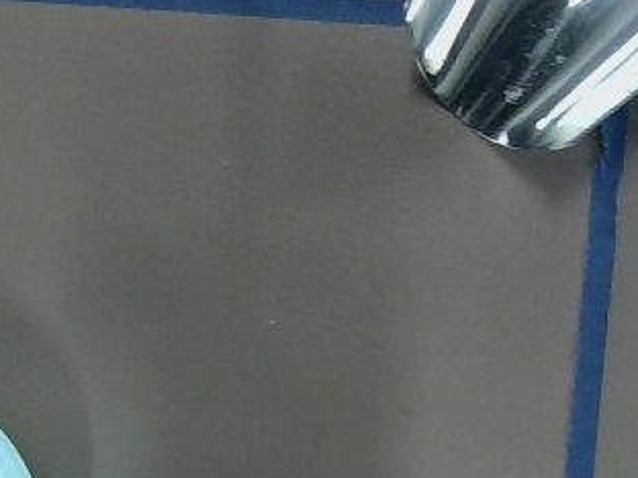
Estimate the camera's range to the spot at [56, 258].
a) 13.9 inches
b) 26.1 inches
a
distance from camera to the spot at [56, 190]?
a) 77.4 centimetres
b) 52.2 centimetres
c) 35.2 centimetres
c
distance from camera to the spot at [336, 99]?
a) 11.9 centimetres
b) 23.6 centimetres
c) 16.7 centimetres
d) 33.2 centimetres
d
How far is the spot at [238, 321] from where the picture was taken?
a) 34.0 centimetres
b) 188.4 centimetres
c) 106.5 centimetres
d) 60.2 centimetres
a
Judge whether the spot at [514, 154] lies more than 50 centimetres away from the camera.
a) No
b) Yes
a
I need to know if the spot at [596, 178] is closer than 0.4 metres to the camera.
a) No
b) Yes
b
